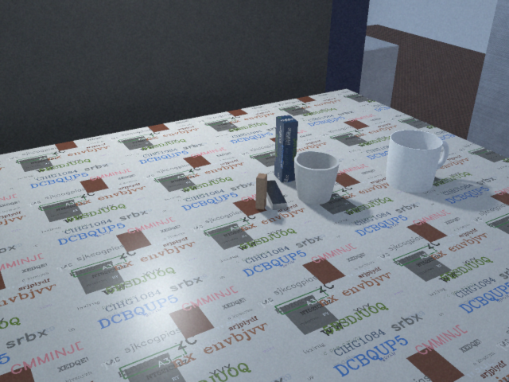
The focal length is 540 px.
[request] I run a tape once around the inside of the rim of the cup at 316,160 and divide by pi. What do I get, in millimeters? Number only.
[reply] 67
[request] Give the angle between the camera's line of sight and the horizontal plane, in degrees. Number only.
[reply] 29
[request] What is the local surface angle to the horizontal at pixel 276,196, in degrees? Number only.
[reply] 0
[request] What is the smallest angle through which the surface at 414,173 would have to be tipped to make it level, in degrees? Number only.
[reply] 88
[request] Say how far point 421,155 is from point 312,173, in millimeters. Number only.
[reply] 194
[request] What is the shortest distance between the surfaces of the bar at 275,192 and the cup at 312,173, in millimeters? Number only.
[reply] 27
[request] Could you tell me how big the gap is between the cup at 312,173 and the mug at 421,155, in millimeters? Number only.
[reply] 106
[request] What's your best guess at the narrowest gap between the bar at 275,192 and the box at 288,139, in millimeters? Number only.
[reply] 16
